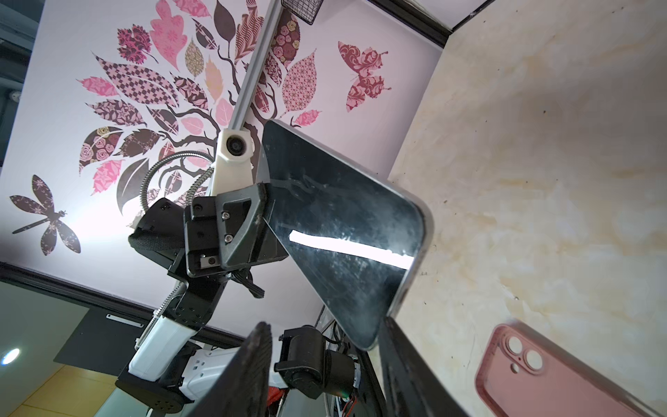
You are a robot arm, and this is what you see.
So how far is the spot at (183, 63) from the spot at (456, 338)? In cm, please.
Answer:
I get 78.9 centimeters.
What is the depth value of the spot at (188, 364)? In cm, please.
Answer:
The depth is 40.1 centimeters.
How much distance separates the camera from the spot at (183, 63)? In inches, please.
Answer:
It's roughly 24.0 inches from the lens.
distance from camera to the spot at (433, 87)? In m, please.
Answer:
Close to 0.594 meters.
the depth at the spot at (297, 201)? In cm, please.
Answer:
It's 13.9 centimeters away.
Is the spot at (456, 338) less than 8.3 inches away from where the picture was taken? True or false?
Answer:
false
